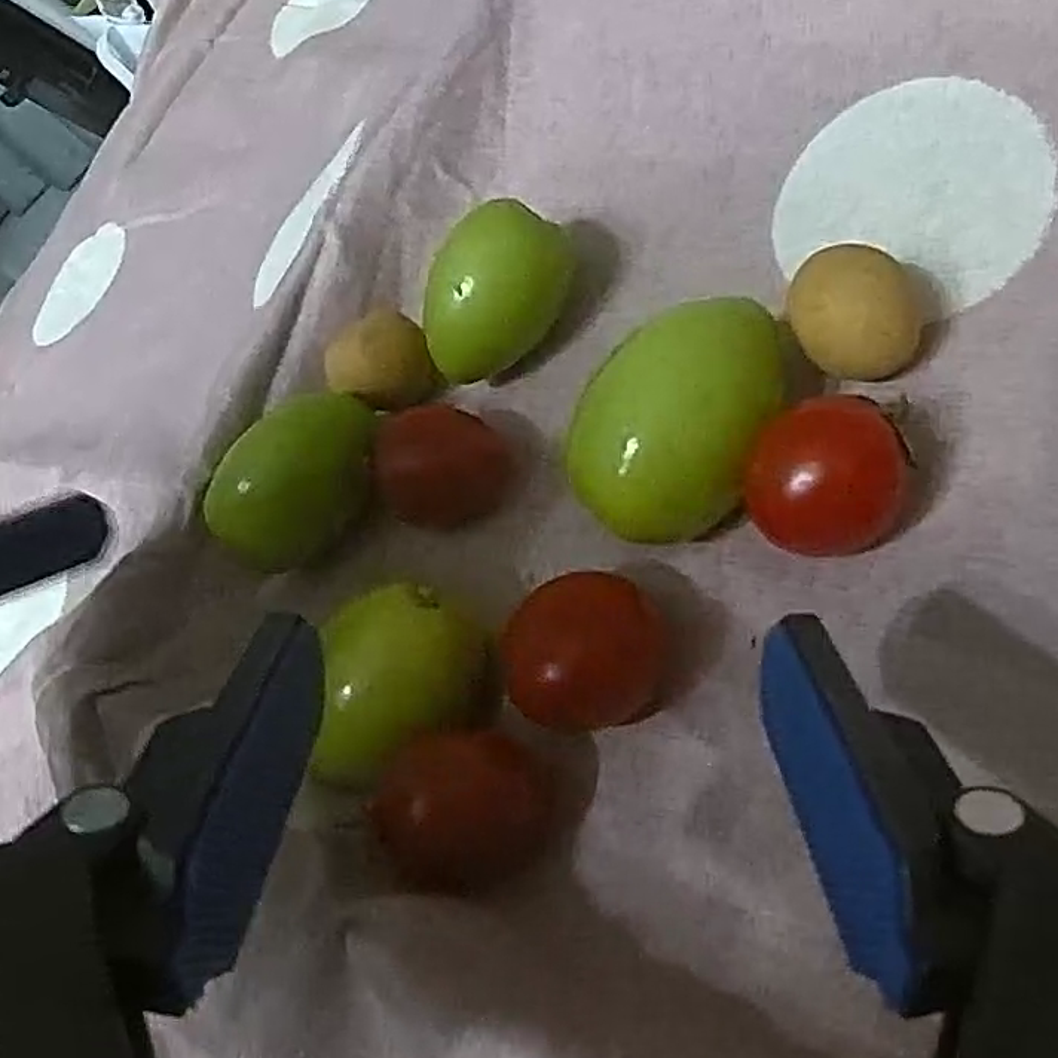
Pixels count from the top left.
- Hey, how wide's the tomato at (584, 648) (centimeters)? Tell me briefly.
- 3.0 centimetres
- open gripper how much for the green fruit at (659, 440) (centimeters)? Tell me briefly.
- Approximately 3.2 centimetres.
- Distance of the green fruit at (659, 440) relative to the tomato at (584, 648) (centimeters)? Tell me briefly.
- Around 3.8 centimetres, point to point.
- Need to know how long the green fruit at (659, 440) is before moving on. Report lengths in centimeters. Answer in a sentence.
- That's around 4.8 centimetres.
